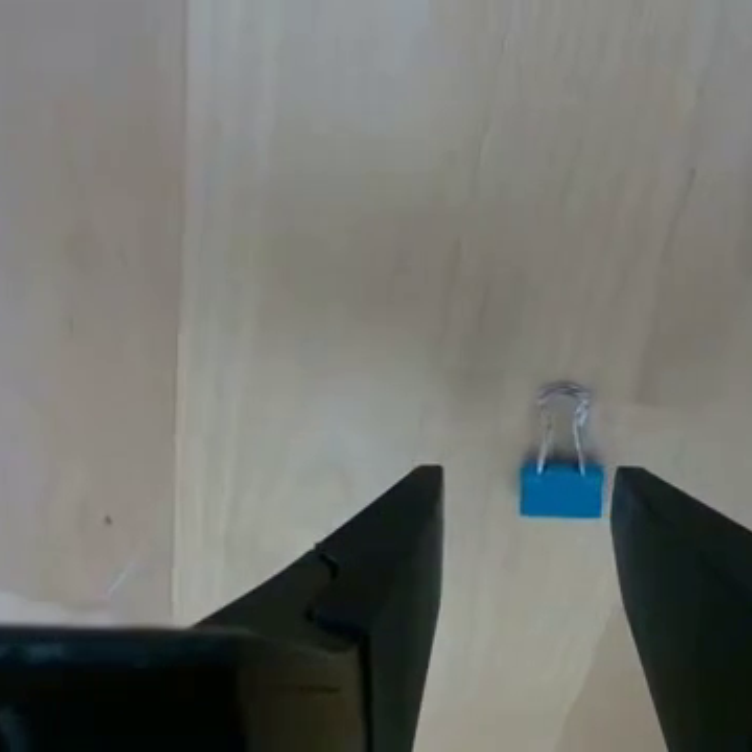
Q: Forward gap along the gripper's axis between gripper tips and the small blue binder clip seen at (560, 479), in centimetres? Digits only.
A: 2.3
